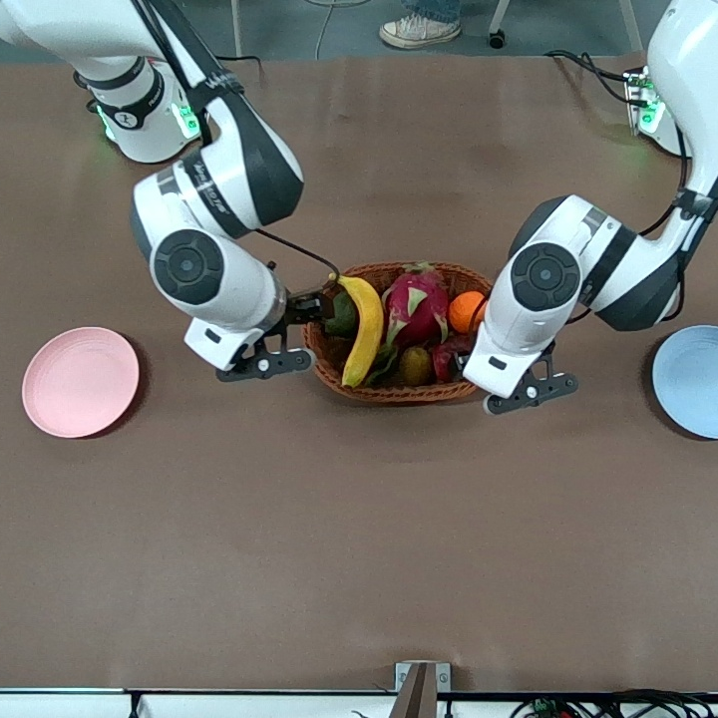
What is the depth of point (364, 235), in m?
1.229
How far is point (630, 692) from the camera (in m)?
0.950
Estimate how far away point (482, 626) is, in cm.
98.3
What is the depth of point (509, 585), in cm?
100.6
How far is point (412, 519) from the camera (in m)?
1.045
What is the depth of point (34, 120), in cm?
133.2
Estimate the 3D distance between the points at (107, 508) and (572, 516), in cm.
74.7
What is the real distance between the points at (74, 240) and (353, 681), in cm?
92.9
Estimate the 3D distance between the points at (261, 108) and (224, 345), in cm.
76.8
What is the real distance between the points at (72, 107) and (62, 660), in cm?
104.6
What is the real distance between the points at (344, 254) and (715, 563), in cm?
80.7
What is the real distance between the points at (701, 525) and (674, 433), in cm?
14.9
